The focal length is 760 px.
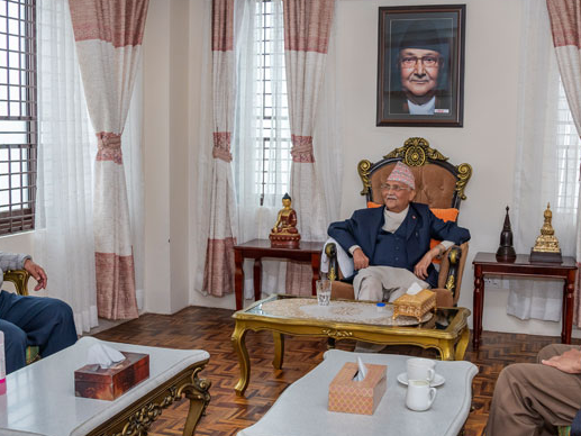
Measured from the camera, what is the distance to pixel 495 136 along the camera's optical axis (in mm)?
5387

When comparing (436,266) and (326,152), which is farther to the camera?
(326,152)

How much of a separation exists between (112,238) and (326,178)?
163cm

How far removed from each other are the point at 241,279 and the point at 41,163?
5.21 ft

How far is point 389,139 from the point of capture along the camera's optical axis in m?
5.62

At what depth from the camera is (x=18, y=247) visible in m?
4.71

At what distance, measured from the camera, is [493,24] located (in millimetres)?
5345

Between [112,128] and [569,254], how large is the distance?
3259mm

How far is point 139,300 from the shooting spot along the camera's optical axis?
591cm

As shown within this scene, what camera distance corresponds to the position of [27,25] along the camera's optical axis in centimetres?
491

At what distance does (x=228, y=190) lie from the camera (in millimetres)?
5888

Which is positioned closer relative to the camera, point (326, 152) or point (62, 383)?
point (62, 383)

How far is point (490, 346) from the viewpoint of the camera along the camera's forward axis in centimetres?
503

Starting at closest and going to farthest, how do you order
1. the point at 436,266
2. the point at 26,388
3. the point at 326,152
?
the point at 26,388, the point at 436,266, the point at 326,152

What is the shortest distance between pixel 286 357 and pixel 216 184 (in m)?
1.67

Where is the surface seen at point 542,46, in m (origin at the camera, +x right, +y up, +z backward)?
(1.74, 1.19, -5.23)

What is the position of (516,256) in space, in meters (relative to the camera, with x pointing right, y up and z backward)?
(1.55, -0.27, -5.16)

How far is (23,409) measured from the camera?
248cm

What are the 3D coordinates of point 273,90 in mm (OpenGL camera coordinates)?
(-123, 963, -5833)

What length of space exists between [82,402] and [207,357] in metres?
0.71

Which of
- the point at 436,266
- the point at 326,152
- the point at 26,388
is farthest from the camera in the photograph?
the point at 326,152

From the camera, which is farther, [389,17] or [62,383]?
[389,17]

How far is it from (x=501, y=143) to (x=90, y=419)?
385cm
